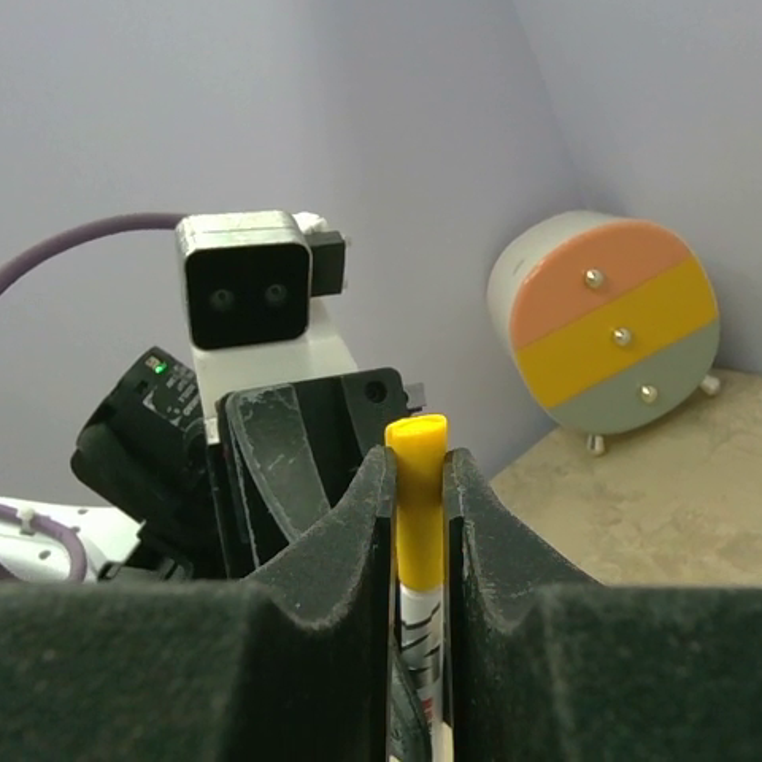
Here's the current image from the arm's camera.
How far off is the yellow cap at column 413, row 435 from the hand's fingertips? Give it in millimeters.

12 millimeters.

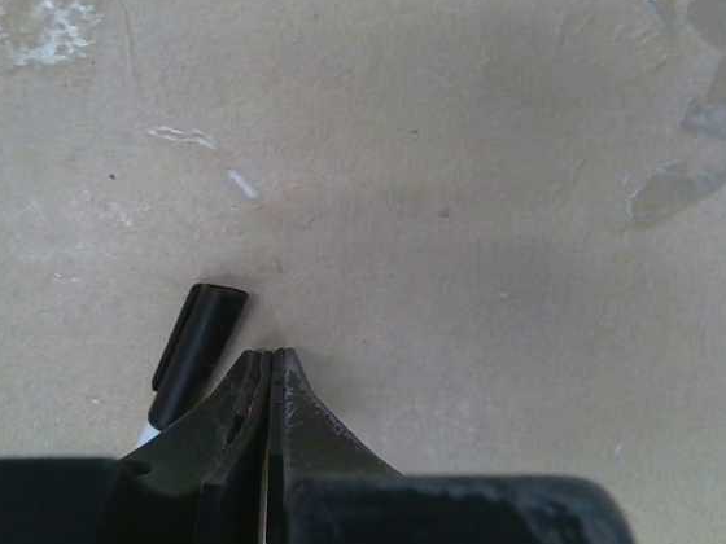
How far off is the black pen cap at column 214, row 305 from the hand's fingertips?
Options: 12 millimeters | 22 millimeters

22 millimeters

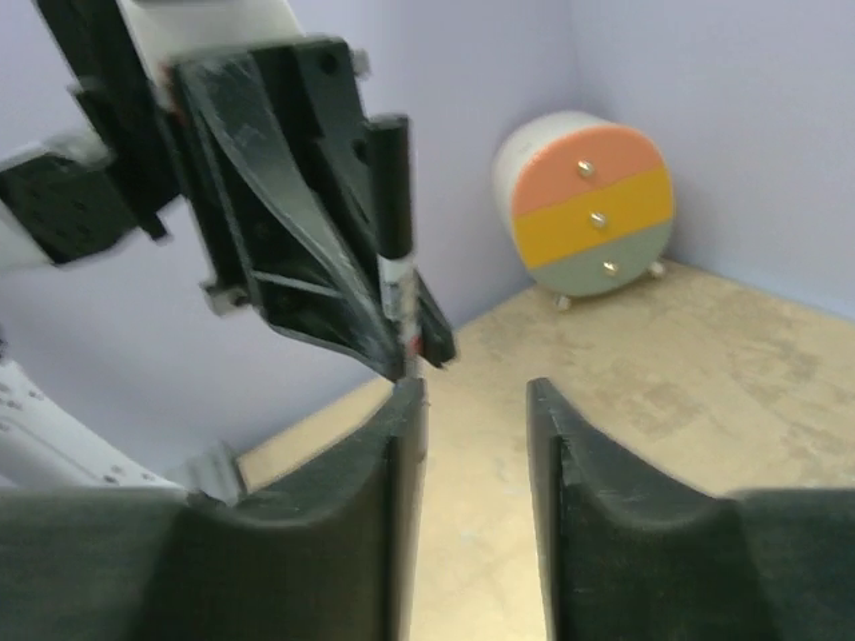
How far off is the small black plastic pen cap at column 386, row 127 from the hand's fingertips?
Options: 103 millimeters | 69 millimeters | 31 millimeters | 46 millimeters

69 millimeters

